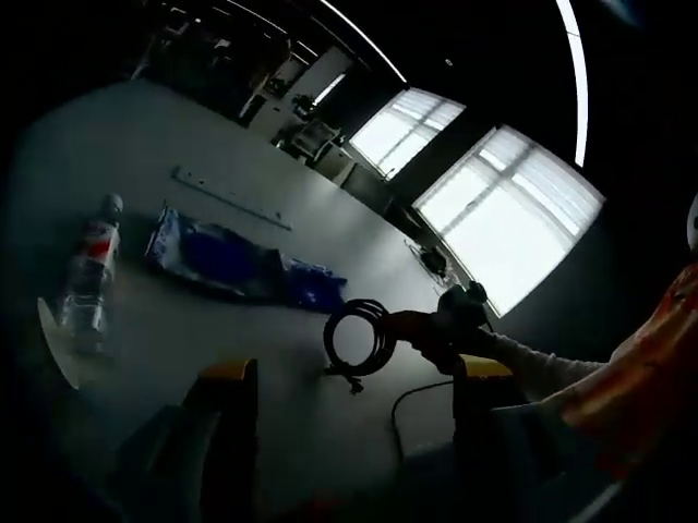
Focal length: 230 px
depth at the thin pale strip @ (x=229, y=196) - 40 centimeters
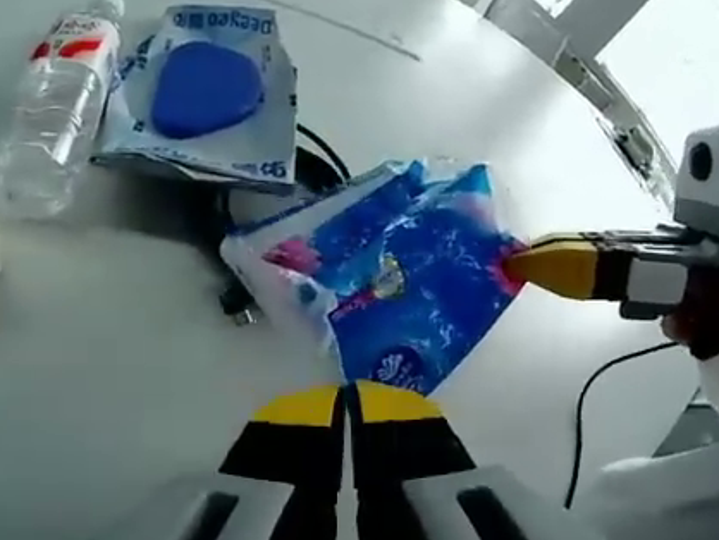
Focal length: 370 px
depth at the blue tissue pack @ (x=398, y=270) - 15 centimeters
